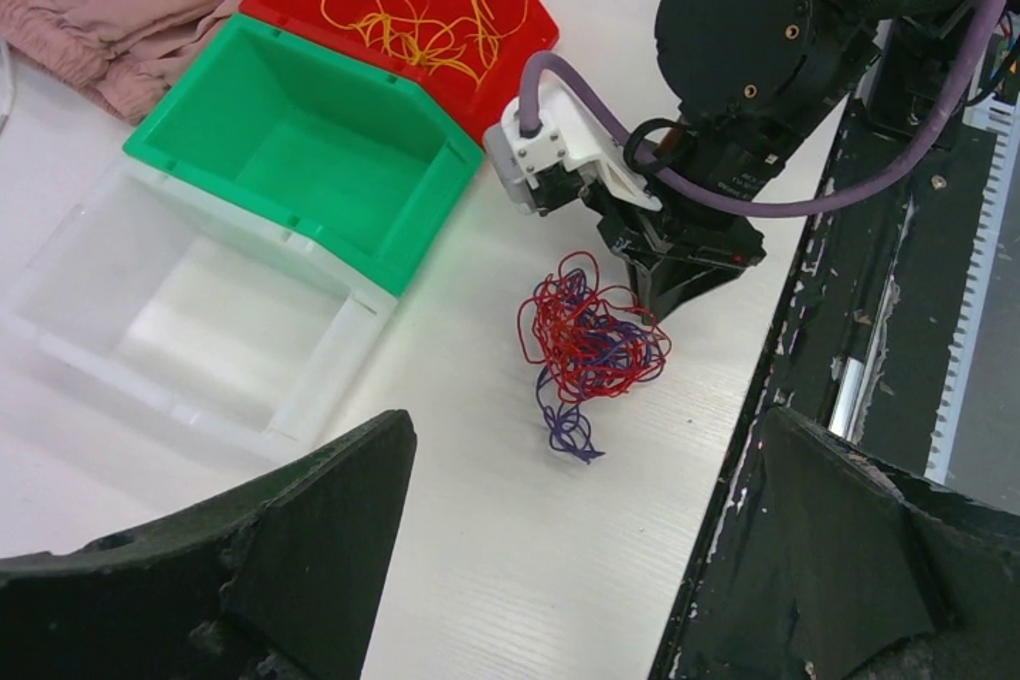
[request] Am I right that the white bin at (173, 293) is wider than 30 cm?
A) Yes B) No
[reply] B) No
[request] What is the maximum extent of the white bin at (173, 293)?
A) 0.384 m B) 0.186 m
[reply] B) 0.186 m
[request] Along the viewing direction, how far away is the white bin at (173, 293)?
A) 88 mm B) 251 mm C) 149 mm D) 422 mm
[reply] D) 422 mm
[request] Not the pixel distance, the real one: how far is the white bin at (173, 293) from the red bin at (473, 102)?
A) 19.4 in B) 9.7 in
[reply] B) 9.7 in
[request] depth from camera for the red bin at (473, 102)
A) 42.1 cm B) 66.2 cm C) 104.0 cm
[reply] A) 42.1 cm
